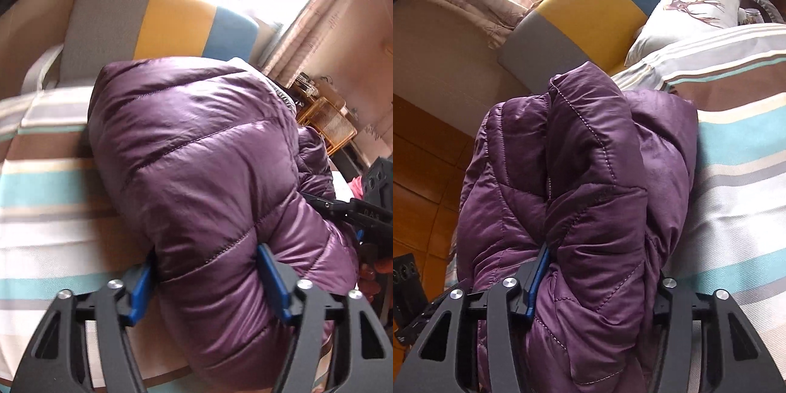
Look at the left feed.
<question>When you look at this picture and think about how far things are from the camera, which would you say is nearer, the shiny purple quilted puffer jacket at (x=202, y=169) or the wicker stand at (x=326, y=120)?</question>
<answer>shiny purple quilted puffer jacket</answer>
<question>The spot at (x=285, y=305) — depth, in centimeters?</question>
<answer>6.6</answer>
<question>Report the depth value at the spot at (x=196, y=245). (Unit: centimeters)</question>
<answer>9.3</answer>
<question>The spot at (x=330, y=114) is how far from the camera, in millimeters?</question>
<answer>1111</answer>
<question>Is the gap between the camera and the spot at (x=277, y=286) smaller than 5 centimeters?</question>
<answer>No</answer>
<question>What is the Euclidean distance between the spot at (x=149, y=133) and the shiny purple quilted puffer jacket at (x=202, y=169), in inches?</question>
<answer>1.6</answer>
